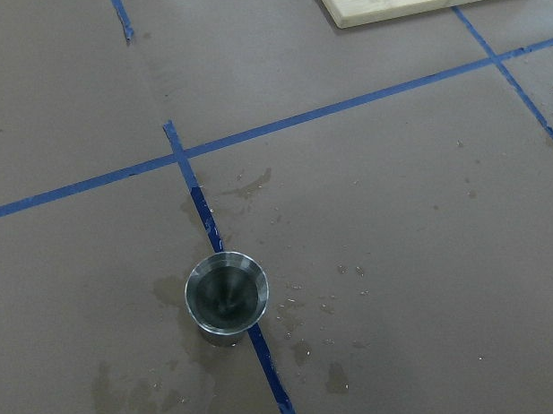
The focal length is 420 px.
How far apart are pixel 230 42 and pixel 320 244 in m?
0.25

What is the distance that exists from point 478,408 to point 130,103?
0.42 m

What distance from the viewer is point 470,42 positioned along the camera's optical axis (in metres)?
0.52

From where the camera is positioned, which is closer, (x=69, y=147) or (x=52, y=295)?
(x=52, y=295)

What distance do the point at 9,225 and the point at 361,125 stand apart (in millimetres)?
344

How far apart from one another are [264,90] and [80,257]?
0.24 m

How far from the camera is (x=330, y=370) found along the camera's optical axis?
338mm

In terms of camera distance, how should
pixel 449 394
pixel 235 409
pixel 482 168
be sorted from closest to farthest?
pixel 235 409 → pixel 449 394 → pixel 482 168

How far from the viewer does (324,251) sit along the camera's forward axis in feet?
1.25

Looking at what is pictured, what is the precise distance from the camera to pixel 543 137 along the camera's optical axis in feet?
1.55

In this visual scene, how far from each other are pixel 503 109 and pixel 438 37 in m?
0.12

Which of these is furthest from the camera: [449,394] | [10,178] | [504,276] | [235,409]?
[504,276]

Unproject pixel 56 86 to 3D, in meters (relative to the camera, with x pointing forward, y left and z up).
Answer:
(0.411, 0.217, 0.118)

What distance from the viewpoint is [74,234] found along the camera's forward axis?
355 mm

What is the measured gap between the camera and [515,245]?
41.0cm

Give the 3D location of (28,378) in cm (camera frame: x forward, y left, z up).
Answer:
(30.7, 18.4, -12.8)

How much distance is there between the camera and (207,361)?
12.93 inches

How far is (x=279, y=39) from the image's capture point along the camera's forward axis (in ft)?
1.56

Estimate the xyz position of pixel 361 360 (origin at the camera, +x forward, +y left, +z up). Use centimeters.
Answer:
(34.5, -7.1, -12.8)

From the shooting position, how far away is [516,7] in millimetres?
559

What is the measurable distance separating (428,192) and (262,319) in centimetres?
21.2

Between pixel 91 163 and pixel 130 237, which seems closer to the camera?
pixel 130 237

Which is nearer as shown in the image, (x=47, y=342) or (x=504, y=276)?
(x=47, y=342)
